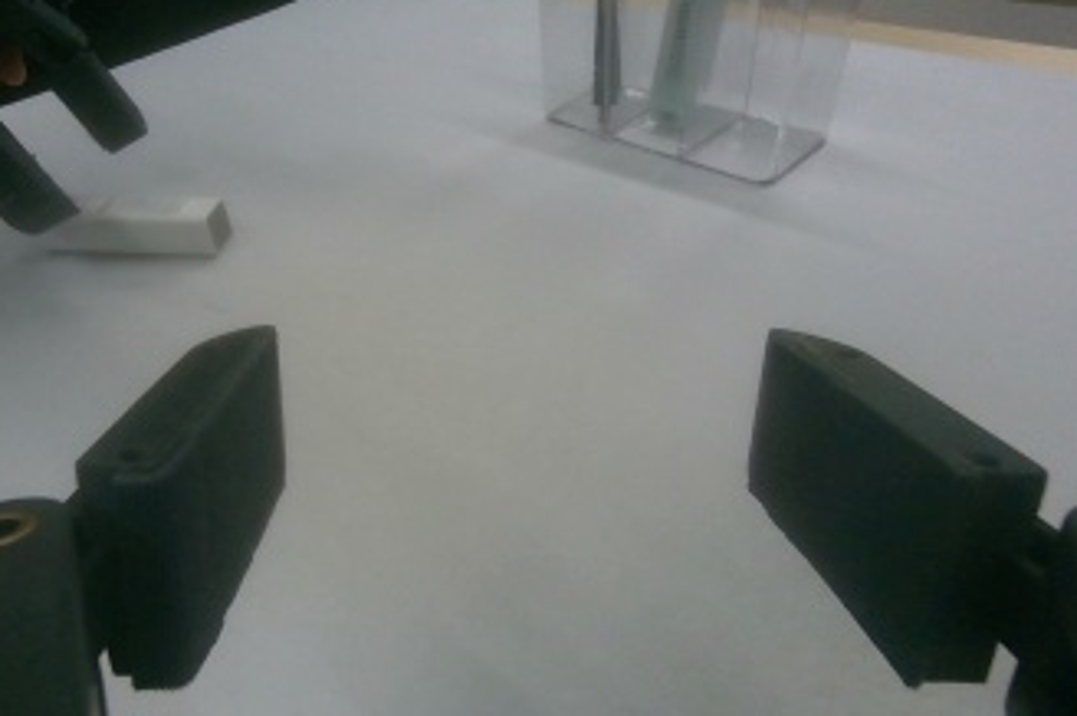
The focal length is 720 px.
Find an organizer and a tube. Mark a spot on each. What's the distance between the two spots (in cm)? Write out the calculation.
Organizer: at (773, 60), depth ≈ 27.2 cm
Tube: at (687, 41), depth ≈ 29.2 cm
Gap in the image plane ≈ 3.0 cm
Depth gap = 29.2 − 27.2 = 2.0 cm
Straight-line distance = √(gap in the image plane² + depth gap²) = √(3.0² + 2.0²) = 3.6 cm
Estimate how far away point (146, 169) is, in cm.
38.5
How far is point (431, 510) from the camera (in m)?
0.198
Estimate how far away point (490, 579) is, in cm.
18.0
